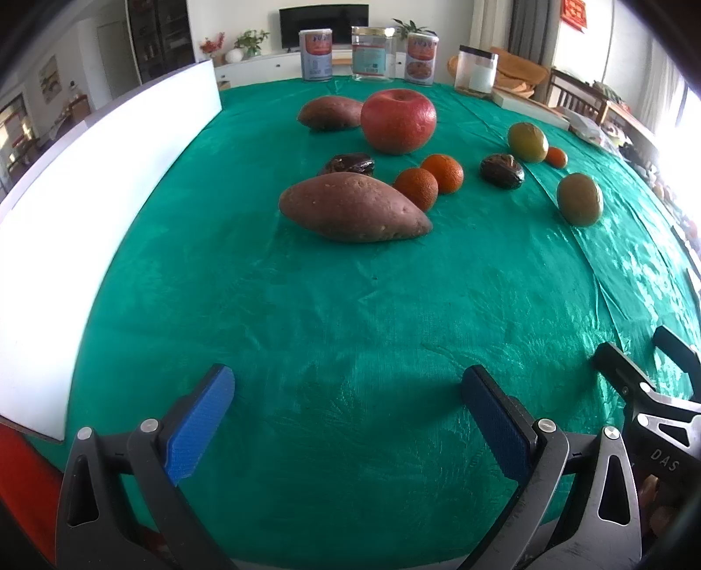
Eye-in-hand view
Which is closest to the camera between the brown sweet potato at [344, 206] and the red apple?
The brown sweet potato
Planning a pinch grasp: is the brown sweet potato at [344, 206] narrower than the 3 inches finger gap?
Yes
